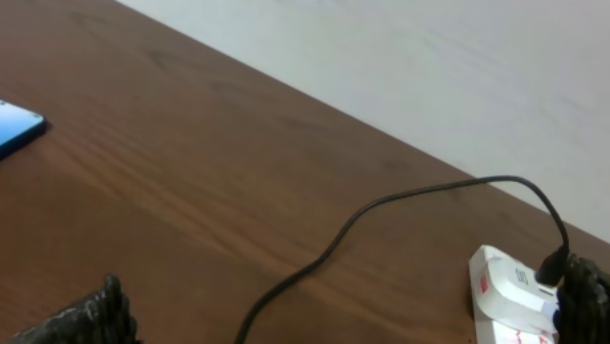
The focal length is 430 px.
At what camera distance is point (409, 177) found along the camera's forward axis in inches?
21.05

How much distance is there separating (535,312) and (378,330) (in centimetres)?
12.2

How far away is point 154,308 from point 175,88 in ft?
0.981

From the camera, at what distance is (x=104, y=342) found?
0.090 metres

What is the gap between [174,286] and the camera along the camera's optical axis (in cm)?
29.2

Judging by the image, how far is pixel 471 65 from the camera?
0.548m

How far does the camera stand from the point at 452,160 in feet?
2.009

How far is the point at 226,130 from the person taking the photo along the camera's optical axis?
18.47 inches

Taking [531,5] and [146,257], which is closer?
[146,257]

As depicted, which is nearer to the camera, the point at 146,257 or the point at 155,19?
the point at 146,257

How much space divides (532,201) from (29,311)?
598mm

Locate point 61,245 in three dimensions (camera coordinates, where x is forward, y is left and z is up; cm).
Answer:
(28.8, 15.6, -4.7)

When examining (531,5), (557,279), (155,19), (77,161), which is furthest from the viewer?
(155,19)

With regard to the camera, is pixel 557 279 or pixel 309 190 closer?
pixel 557 279

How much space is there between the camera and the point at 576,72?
0.515 metres

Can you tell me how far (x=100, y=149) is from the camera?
374 millimetres

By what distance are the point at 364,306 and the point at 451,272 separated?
119 mm

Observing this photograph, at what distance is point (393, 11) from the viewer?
54.7cm

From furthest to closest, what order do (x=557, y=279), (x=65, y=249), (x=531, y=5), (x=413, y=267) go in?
(x=531, y=5), (x=413, y=267), (x=557, y=279), (x=65, y=249)

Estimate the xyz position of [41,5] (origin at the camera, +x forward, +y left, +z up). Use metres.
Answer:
(0.551, 0.328, 0.208)

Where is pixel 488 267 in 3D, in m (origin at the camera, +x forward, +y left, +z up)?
(0.345, -0.151, -0.078)

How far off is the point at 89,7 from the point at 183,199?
0.394 m

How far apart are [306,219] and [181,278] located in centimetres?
13.3
